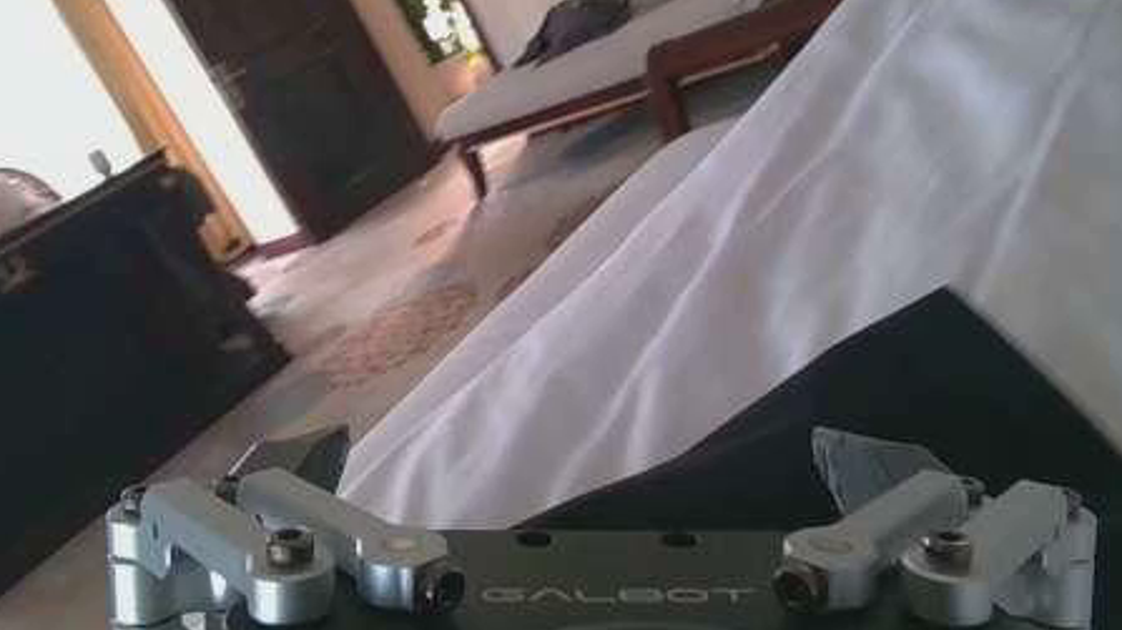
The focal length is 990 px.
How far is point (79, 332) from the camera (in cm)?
299.5
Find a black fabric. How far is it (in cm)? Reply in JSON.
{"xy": [583, 18], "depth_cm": 379.7}
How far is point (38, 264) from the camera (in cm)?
278.9
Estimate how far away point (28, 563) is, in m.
2.743
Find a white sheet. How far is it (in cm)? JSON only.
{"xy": [1068, 111], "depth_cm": 57.2}
